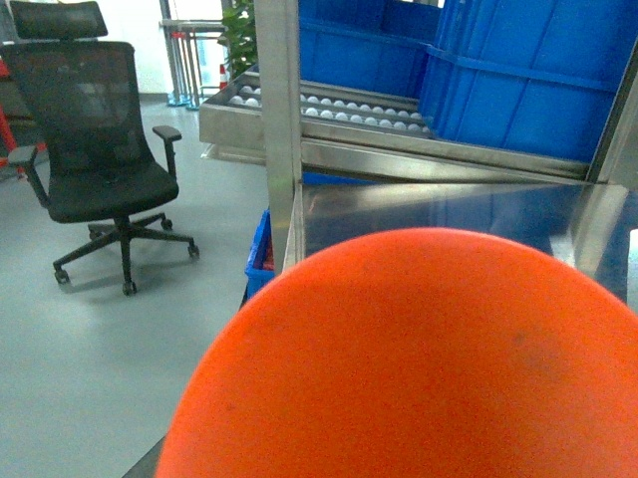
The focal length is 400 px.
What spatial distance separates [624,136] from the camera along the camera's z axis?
0.716m

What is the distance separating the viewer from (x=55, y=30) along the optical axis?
5.266ft

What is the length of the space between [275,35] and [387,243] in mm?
641

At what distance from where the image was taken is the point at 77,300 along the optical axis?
169.9cm

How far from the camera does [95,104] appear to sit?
1738 mm

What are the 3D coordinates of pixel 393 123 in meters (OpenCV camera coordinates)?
(0.167, -0.318, 1.023)

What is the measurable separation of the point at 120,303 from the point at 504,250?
1.859m

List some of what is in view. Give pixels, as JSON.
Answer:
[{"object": "office chair", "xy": [101, 160]}]

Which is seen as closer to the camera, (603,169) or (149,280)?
(603,169)

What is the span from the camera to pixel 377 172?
76.7cm

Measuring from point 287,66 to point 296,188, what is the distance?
207 millimetres

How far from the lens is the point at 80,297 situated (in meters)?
1.713

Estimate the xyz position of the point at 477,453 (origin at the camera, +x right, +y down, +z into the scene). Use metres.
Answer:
(0.025, 0.034, 0.066)

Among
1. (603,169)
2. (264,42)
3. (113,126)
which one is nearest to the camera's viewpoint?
(264,42)

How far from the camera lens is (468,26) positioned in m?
0.738

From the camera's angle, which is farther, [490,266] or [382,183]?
[382,183]

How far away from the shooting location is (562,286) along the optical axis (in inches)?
3.18

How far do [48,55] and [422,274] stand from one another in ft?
6.770
